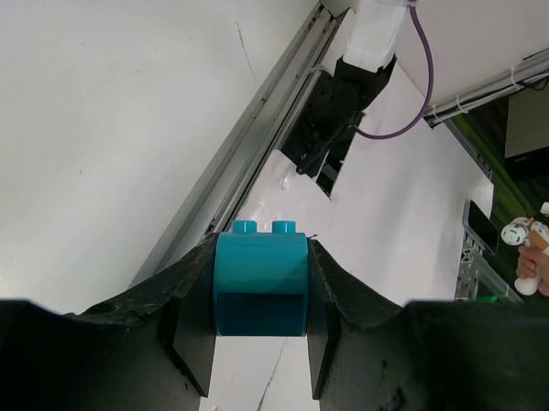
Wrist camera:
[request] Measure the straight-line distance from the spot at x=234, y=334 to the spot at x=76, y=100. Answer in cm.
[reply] 37.1 centimetres
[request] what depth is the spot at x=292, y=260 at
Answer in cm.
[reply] 12.2 centimetres
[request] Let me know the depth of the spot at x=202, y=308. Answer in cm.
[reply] 10.7 centimetres
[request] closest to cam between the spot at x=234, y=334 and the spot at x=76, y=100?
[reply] the spot at x=234, y=334
